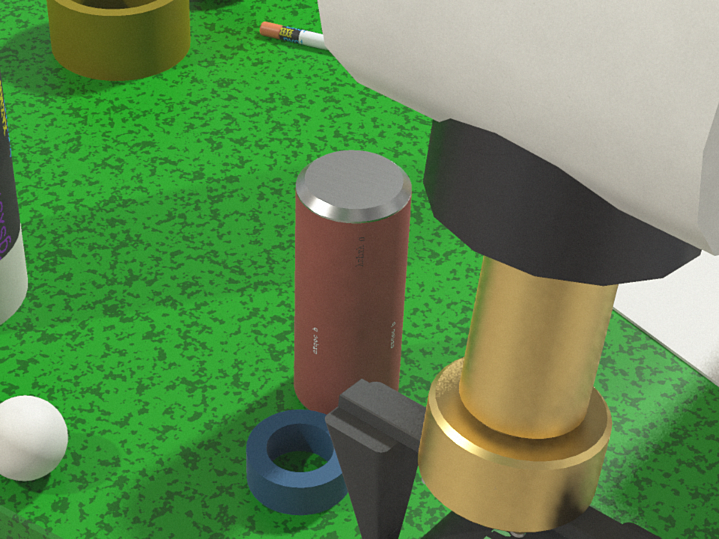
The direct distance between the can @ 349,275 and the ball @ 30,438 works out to 165 millimetres.
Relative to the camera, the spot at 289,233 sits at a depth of 909 millimetres.
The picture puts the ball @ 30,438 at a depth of 732 millimetres.
